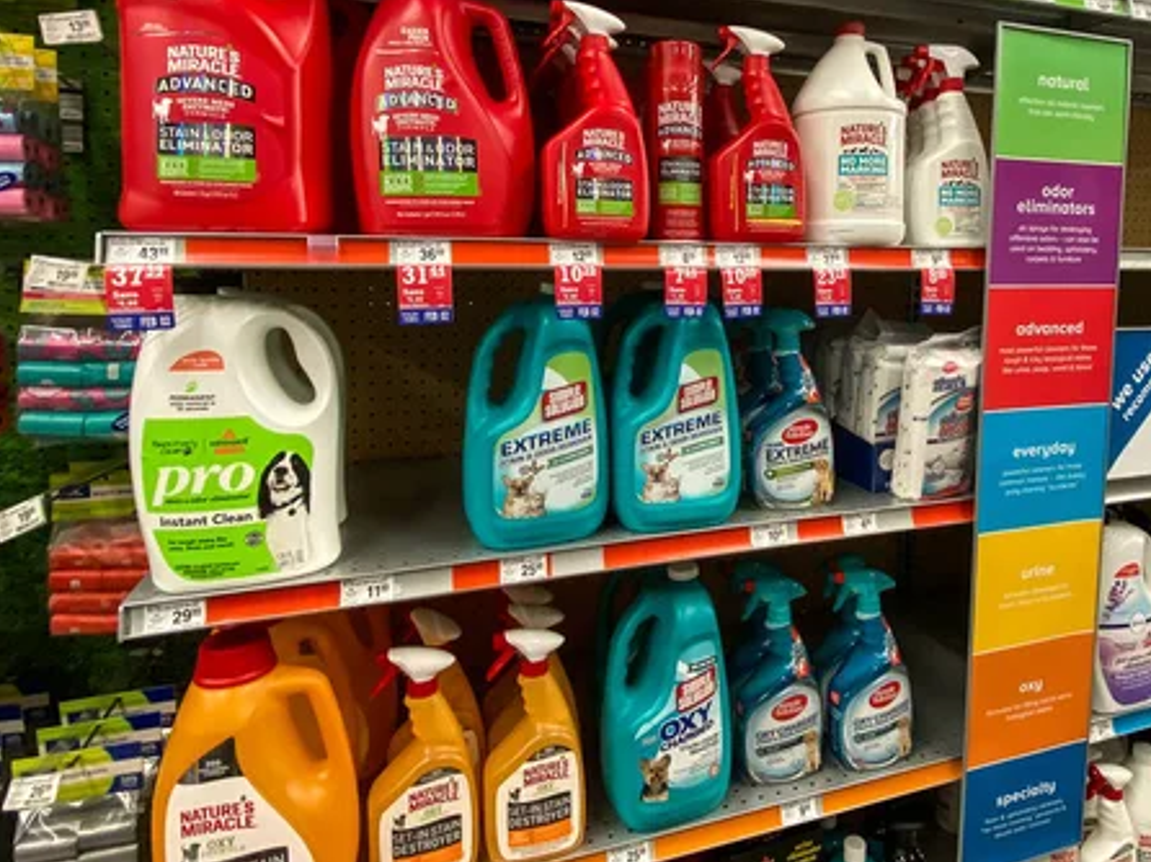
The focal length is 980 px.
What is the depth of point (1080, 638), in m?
1.376
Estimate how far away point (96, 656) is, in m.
1.429
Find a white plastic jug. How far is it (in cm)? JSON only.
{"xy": [238, 445], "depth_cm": 97.7}
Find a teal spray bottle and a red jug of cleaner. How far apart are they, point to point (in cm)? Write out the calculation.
Teal spray bottle: at (870, 687), depth ~ 129.4 cm
Red jug of cleaner: at (223, 89), depth ~ 92.0 cm
Difference across the image ~ 98.4 cm
Depth difference = 129.4 - 92.0 = 37.4 cm
Total distance = sqrt(difference across the image**2 + depth difference**2) = sqrt(98.4**2 + 37.4**2) = 105.3 cm
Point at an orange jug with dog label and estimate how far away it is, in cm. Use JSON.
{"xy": [254, 806], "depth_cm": 99.3}
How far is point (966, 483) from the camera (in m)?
1.306
